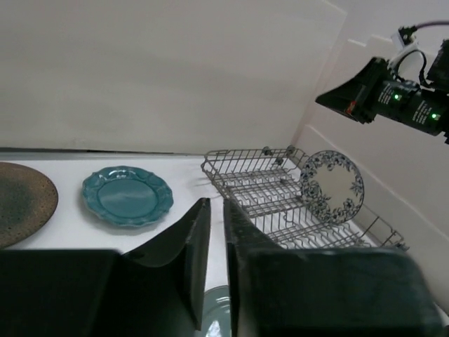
distance from the rack at (259, 178) to the teal scalloped plate at (127, 196):
44.0 cm.
width (the teal scalloped plate at (127, 196)):
19.9 cm.
deeper of the rack and the teal scalloped plate at (127, 196):
The rack.
depth at the floral plate at (331, 182):
80.4 cm.
